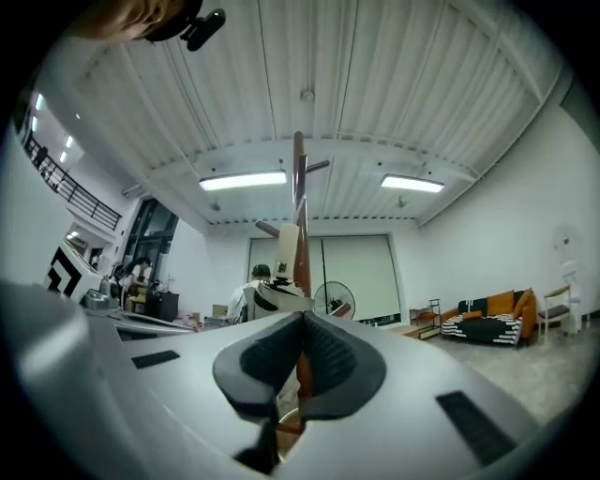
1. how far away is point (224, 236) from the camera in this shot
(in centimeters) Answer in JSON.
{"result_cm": 608.7}
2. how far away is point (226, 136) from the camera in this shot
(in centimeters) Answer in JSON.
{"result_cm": 255.2}
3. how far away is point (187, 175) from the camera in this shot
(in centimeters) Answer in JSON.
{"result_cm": 332.9}
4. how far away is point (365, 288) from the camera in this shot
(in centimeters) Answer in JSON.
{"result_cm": 561.8}
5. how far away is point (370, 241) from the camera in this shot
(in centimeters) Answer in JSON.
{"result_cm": 628.3}
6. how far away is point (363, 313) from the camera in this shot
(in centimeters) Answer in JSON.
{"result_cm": 529.3}
